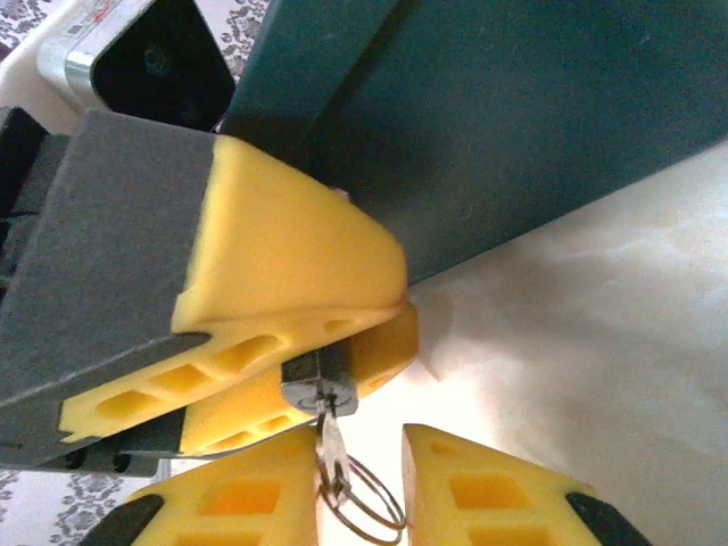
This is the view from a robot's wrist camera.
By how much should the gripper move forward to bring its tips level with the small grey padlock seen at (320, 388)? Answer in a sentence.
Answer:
The along-axis distance from the fingertips to the small grey padlock seen at (320, 388) works out to 5 millimetres.
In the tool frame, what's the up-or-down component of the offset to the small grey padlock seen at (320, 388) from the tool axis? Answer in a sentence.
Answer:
Relative to where the jaws point in the wrist view, the small grey padlock seen at (320, 388) is 11 millimetres up.
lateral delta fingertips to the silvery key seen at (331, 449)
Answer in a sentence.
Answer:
To be in line with the silvery key seen at (331, 449), the fingertips should slide 7 millimetres left.
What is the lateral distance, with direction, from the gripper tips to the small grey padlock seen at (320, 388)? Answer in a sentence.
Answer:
The side offset from the fingertips to the small grey padlock seen at (320, 388) works out to 10 millimetres left.
